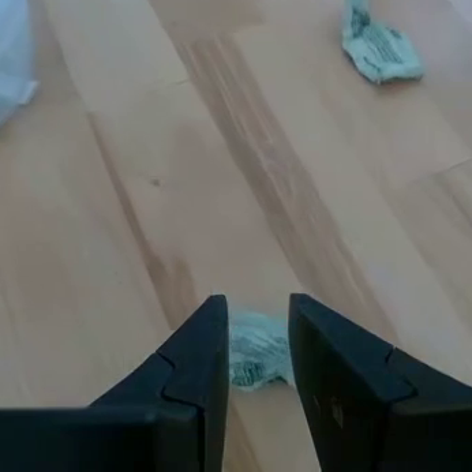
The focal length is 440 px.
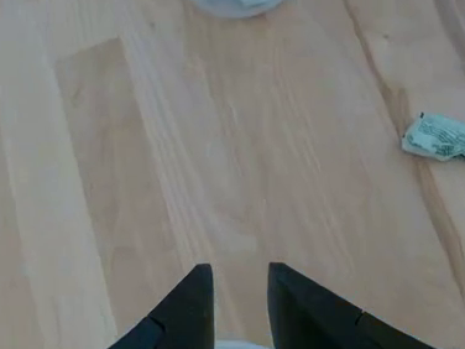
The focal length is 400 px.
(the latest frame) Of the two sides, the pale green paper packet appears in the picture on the right.
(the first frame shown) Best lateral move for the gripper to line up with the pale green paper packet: right.
